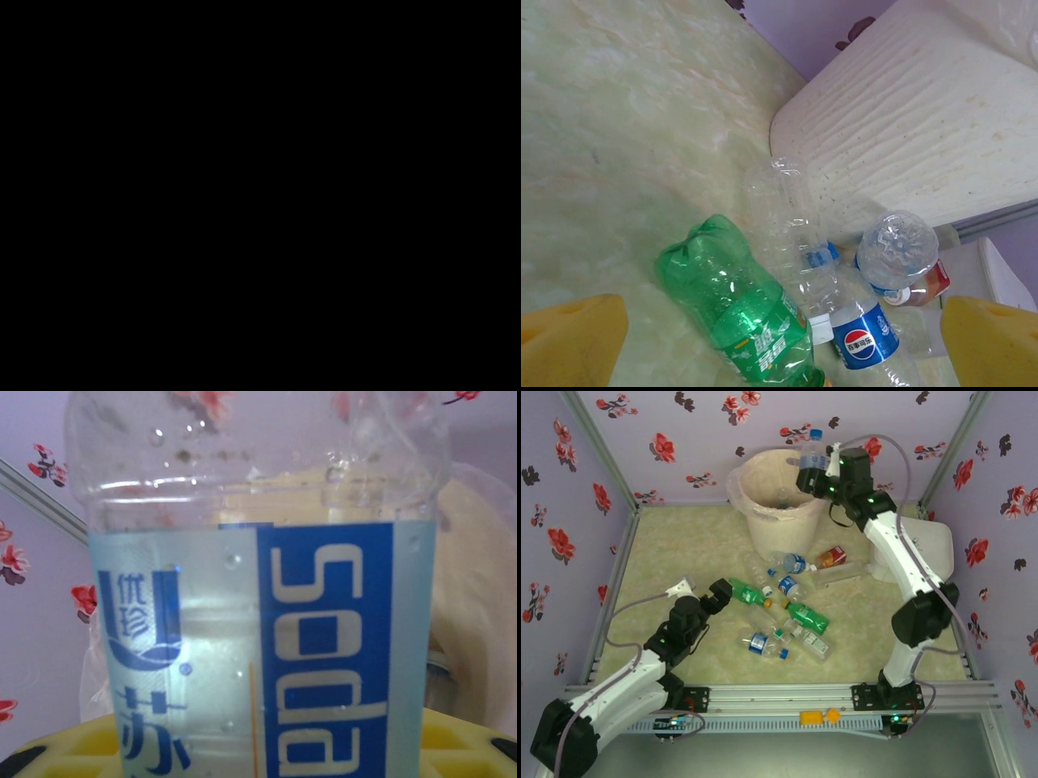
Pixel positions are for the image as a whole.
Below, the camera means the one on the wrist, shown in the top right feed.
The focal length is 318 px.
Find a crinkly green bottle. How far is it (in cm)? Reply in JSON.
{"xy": [739, 306], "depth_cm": 19.2}
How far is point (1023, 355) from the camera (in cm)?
6.1
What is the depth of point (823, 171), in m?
0.326
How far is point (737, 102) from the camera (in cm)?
37.0
